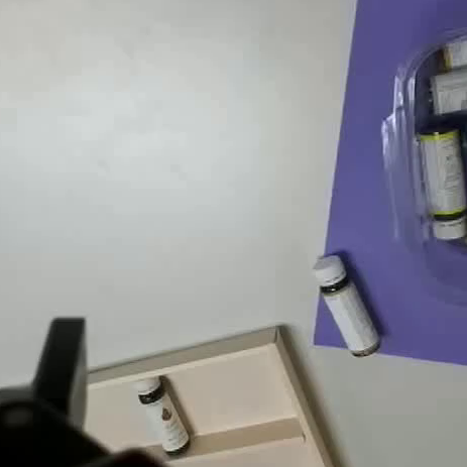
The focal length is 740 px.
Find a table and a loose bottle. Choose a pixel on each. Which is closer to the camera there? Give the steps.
Table: pixel (395, 437), depth ≈ 60.9 cm
Loose bottle: pixel (348, 307), depth ≈ 54.6 cm
Comparison: 54.6 < 60.9
Closer: loose bottle
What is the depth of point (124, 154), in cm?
55.8
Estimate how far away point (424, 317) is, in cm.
55.7
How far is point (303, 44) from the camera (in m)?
0.494
